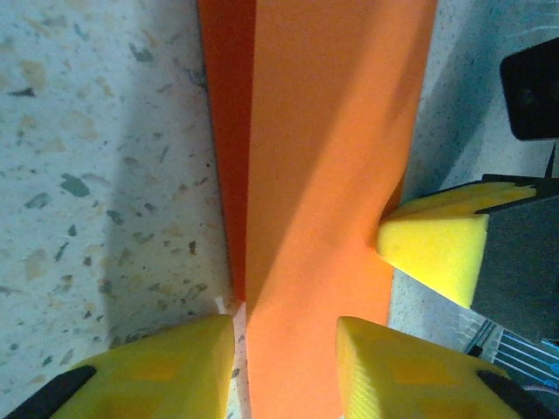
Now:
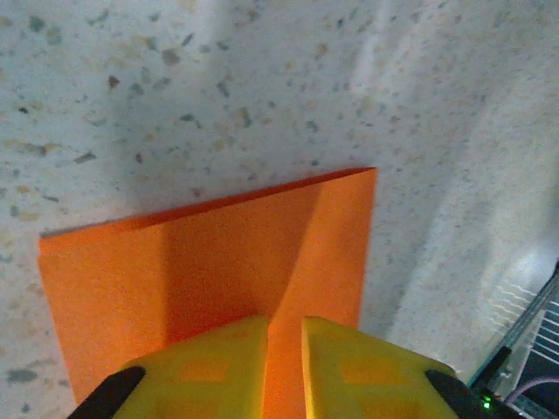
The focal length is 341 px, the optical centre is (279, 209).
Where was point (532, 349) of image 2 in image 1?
[496, 358]
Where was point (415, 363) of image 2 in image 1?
on the gripper
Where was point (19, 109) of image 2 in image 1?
out of view
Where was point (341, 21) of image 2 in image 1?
out of view
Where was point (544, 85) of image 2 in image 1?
hidden
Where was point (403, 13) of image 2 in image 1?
out of view
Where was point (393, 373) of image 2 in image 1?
on the gripper
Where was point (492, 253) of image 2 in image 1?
hidden
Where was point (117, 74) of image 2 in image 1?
out of view
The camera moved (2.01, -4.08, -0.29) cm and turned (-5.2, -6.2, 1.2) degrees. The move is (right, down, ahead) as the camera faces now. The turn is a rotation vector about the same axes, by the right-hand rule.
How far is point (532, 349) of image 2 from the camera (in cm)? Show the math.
In image 1: (496, 358)
Lens distortion: small
Without the rotation = (496, 358) rotated by (5.2, 6.2, -1.2) degrees = (546, 327)
Shift in y = 327 - 349 = -22 px
Pixels from centre = 327 - 209 = 118 px
Depth = (focal length · move down - pixels from centre · move ahead) / shift = (341 · (-4.08) - 118 · (-0.29)) / (-22) = (-1391.28 - (-34.22)) / (-22) = -1357.06 / (-22) = 61.7 cm
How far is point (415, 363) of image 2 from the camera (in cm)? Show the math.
In image 1: it moves with the camera, so can't triangulate
Depth by eye ≈ 6.5 cm
